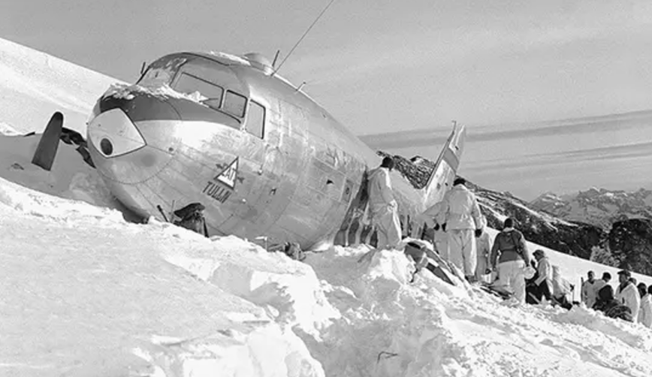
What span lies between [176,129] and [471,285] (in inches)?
194

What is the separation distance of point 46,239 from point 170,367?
8.32ft

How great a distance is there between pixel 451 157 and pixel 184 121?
1344cm

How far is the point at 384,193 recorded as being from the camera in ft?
40.4

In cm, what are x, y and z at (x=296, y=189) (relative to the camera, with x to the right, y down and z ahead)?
(-50, 2, 1154)

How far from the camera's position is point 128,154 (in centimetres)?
967

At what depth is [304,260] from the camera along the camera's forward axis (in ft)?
29.8

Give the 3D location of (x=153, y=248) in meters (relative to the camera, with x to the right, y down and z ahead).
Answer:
(-1.51, 0.53, 5.93)

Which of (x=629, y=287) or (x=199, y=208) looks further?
(x=629, y=287)

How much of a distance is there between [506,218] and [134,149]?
288 inches

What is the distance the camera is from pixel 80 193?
35.8 feet

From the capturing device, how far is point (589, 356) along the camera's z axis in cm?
669

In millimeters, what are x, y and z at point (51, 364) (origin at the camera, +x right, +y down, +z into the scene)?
(-1208, 775, 2981)

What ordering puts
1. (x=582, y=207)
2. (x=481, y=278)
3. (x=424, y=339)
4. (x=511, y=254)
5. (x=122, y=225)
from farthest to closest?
(x=582, y=207)
(x=481, y=278)
(x=511, y=254)
(x=122, y=225)
(x=424, y=339)

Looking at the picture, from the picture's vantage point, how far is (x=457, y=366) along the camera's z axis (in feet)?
15.4

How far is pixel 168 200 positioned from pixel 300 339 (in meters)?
5.59

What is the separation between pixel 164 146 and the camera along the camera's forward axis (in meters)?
9.78

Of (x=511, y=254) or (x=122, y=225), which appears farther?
(x=511, y=254)

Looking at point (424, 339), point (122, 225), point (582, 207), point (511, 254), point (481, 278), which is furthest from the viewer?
point (582, 207)

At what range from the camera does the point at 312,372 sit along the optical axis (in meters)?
4.51

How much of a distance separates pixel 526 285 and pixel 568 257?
2372 centimetres

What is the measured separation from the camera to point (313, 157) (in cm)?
1179

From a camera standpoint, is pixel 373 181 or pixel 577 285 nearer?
pixel 373 181
